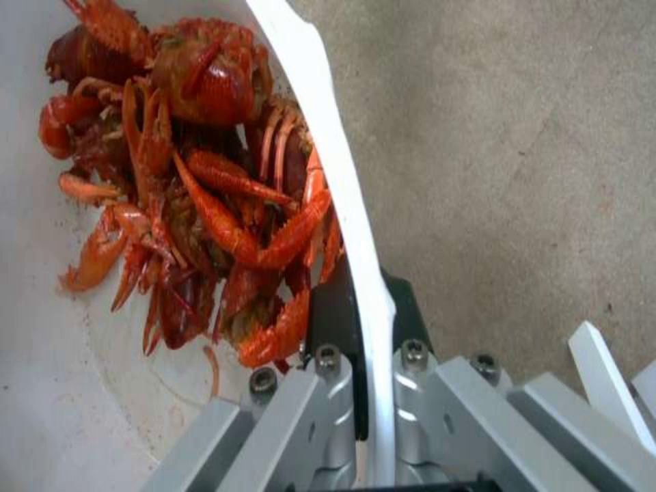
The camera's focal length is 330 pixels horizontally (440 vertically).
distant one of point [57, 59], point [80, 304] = point [80, 304]
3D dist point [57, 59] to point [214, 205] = 10.3 cm
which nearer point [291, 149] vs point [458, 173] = point [291, 149]
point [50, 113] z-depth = 17.0 cm
